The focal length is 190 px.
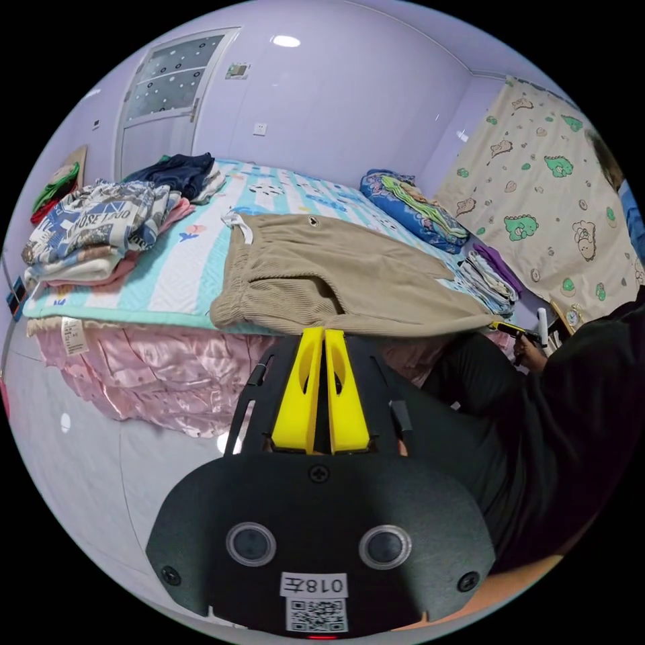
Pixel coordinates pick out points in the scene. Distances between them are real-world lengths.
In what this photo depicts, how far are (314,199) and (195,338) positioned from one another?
0.928 meters

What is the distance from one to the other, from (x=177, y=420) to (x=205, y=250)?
55.6 cm

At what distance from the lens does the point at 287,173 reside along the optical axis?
4.063ft

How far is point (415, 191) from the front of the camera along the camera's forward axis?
4.532 ft

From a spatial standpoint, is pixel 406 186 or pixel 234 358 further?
pixel 406 186

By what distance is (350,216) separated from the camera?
0.864 m

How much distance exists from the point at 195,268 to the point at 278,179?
1.116 m

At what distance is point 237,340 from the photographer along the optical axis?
1.019 feet

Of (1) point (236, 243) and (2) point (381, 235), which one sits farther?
(2) point (381, 235)

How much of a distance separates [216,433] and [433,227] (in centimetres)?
171.3

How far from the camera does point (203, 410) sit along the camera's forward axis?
0.452m

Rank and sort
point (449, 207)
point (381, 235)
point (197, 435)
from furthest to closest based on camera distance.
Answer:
point (449, 207) → point (381, 235) → point (197, 435)

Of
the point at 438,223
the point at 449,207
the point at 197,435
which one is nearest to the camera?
the point at 197,435

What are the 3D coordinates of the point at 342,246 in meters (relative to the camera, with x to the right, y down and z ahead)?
(0.056, -0.257, 0.559)

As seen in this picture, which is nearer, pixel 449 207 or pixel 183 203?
pixel 183 203

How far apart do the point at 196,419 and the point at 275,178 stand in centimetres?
141.8

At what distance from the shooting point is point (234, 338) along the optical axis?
0.306 m

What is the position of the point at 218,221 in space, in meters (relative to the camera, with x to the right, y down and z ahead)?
(-0.291, -0.292, 0.420)

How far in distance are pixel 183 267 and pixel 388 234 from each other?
93.6cm

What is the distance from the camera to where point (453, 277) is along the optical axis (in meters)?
0.877

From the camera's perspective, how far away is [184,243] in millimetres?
309

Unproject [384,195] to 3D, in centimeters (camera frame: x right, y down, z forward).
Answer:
(51.9, -113.7, 134.2)

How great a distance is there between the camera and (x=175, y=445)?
50.7cm
